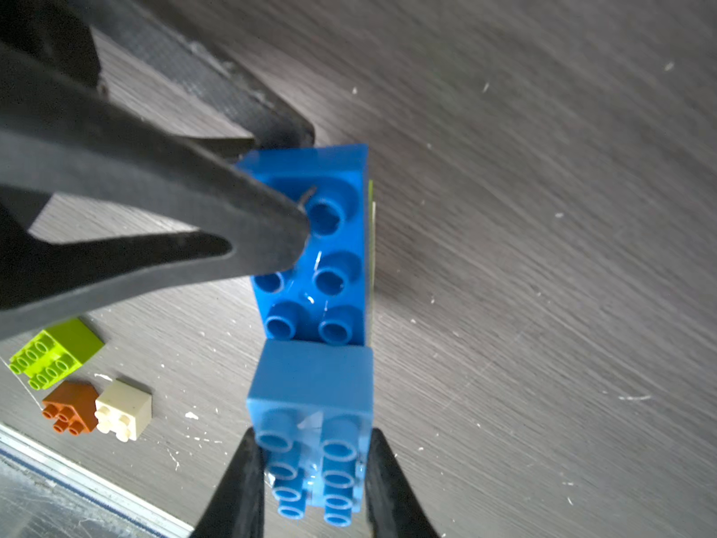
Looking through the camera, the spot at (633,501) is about 18.9 cm away.
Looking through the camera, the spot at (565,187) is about 11.8 cm away.
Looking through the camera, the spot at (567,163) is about 11.4 cm away.
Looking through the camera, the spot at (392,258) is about 13.9 cm away.
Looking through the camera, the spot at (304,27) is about 10.3 cm away.
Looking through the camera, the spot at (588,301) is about 13.7 cm away.
